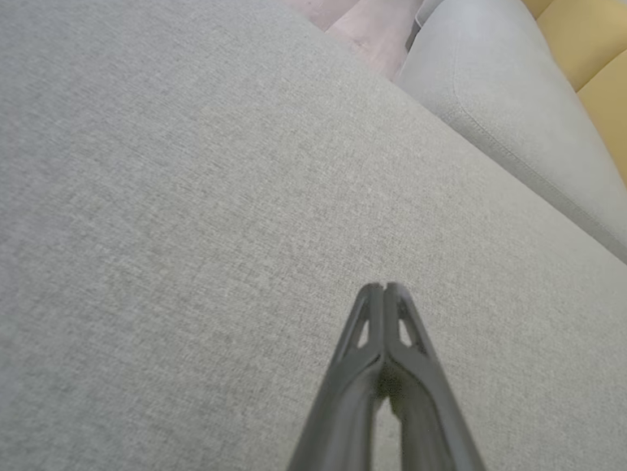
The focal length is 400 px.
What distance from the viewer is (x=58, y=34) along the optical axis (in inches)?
8.41

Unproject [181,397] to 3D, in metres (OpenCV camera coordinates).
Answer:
(-0.044, 0.055, 0.139)

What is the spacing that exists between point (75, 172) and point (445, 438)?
16.8 cm

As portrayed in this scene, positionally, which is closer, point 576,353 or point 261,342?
point 261,342

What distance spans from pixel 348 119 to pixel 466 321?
0.535 ft

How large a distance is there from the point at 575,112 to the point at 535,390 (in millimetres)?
951

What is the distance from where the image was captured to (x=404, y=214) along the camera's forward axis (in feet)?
0.808

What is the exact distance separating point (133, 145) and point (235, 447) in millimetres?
133

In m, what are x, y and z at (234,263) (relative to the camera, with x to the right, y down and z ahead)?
(-0.033, 0.012, 0.175)

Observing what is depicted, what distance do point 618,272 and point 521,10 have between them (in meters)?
1.922

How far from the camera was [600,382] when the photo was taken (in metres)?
0.235

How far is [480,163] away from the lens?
373mm

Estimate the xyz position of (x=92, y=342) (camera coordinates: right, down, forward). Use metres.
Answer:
(-0.071, 0.035, 0.138)

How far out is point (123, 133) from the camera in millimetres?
191

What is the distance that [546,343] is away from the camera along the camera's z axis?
0.763 feet

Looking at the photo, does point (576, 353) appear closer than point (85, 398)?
No

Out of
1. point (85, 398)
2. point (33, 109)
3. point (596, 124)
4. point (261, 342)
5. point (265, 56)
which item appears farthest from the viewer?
point (596, 124)

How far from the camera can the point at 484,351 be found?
20.5 centimetres

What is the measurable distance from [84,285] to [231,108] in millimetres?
128

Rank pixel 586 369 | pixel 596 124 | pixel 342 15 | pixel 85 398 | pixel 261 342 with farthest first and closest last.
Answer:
1. pixel 342 15
2. pixel 596 124
3. pixel 586 369
4. pixel 261 342
5. pixel 85 398

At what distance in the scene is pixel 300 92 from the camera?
28.0 cm

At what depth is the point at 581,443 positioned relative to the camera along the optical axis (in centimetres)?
19.7

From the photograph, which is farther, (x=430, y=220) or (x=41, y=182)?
(x=430, y=220)
